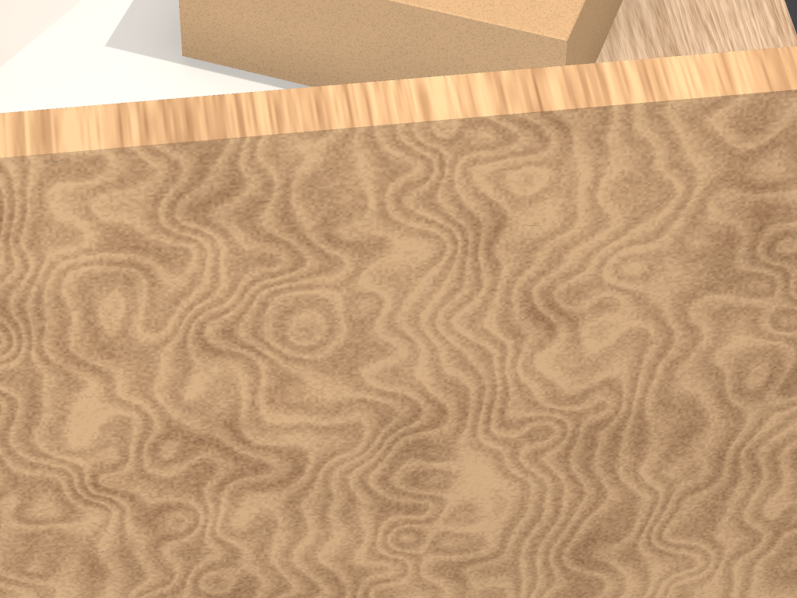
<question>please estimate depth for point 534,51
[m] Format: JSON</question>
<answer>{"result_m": 1.47}</answer>
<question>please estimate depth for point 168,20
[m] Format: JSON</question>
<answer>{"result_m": 1.59}</answer>
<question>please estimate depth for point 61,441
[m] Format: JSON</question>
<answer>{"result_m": 0.92}</answer>
